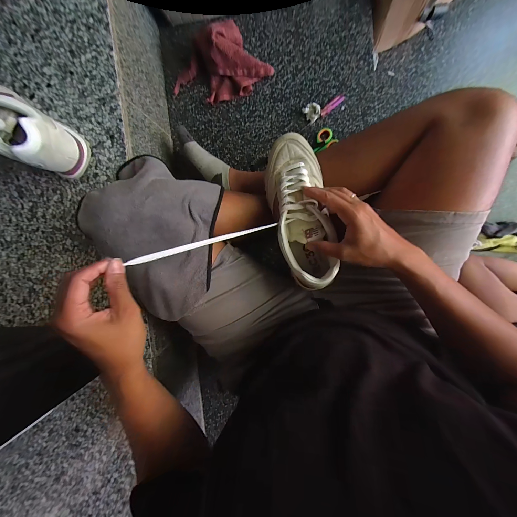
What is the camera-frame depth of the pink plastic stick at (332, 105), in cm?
52.3
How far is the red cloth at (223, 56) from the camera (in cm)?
52.3
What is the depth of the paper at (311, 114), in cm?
52.8
